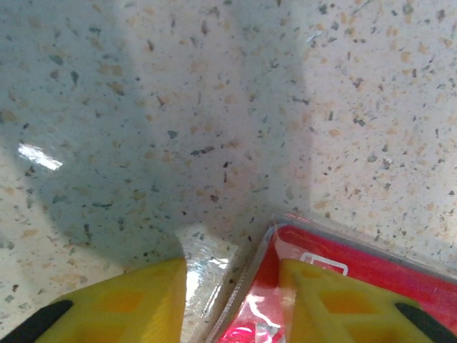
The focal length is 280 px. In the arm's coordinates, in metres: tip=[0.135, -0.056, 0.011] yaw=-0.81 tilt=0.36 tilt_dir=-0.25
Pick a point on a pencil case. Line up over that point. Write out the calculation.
Pencil case: at (371, 274)
Where the gripper would land: (227, 263)
Offset right in the image ≈ 0.055 m
Offset up in the image ≈ -0.011 m
Image right, in the arm's axes = (cos(yaw), sin(yaw)) = (cos(-0.81), sin(-0.81)) = (0.689, -0.724)
Image up, in the arm's axes = (-sin(yaw), cos(yaw)) = (0.724, 0.689)
Move = offset right × image right + offset up × image up = 0.055 × (0.689, -0.724) + (-0.011) × (0.724, 0.689) = (0.030, -0.047) m
New position = tip + move = (0.135, -0.056) + (0.030, -0.047) = (0.165, -0.103) m
Distance to move = √(0.030² + (-0.047)²) = 0.056 m
Already lined up (within 0.02 m)? 0.056 ≥ 0.02, so no
